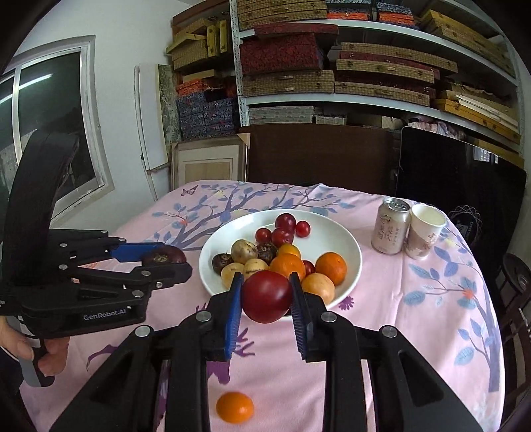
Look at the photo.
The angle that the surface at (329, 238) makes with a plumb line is 55°.
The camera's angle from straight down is 59°.
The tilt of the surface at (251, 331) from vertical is 90°.
